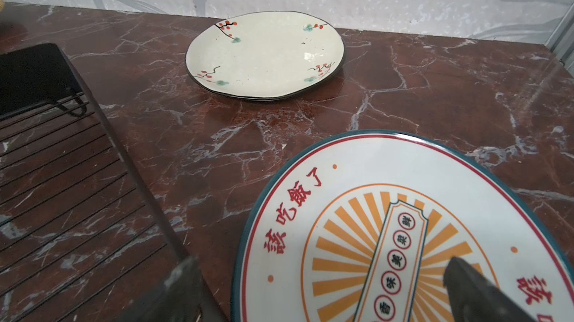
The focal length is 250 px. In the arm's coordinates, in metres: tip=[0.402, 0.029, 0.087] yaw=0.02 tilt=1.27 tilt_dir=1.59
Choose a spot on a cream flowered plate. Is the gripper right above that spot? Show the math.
Cream flowered plate: pixel (262, 56)
Where the gripper would land: (320, 314)
Gap right in the image ~ -0.080 m
Gap up in the image ~ 0.262 m
Image right, in the arm's axes = (cos(yaw), sin(yaw)) = (cos(0.02), sin(0.02)) = (1.000, 0.020)
Image up, in the arm's axes = (-sin(yaw), cos(yaw)) = (-0.020, 1.000)
Move = gap right * image right + gap up * image up = -0.080 * (1.000, 0.020) + 0.262 * (-0.020, 1.000) = (-0.085, 0.260) m
Target = tip + move = (0.402, 0.029) + (-0.085, 0.260) = (0.317, 0.289) m
Distance to move = sqrt((-0.085)**2 + 0.260**2) = 0.274 m
Lined up (within 0.02 m)? 0.274 >= 0.02, so no
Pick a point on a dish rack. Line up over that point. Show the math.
Dish rack: pixel (79, 243)
Where the gripper would land: (320, 314)
Gap right in the image ~ -0.172 m
Gap up in the image ~ 0.038 m
Image right, in the arm's axes = (cos(yaw), sin(yaw)) = (cos(0.02), sin(0.02)) = (1.000, 0.020)
Image up, in the arm's axes = (-sin(yaw), cos(yaw)) = (-0.020, 1.000)
Move = gap right * image right + gap up * image up = -0.172 * (1.000, 0.020) + 0.038 * (-0.020, 1.000) = (-0.173, 0.035) m
Target = tip + move = (0.402, 0.029) + (-0.173, 0.035) = (0.229, 0.064) m
Distance to move = sqrt((-0.173)**2 + 0.035**2) = 0.177 m
Lined up before the move (within 0.02 m)? 0.177 >= 0.02, so no
